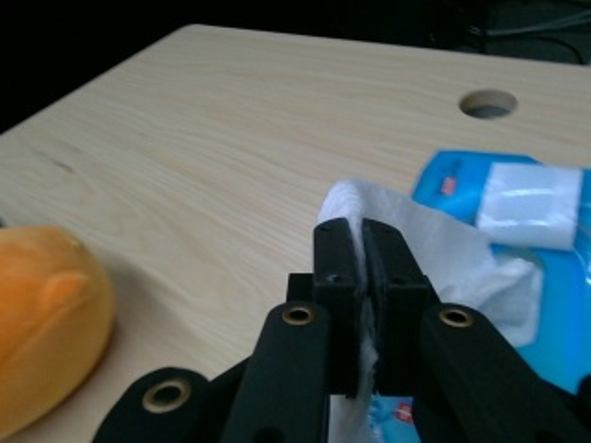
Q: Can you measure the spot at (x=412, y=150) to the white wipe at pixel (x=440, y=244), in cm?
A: Roughly 20.9 centimeters.
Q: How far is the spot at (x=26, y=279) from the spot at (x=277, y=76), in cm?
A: Roughly 36.1 centimeters.
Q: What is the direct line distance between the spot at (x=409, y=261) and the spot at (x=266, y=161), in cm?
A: Roughly 30.2 centimeters.
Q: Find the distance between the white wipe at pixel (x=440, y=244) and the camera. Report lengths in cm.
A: Roughly 14.2 centimeters.
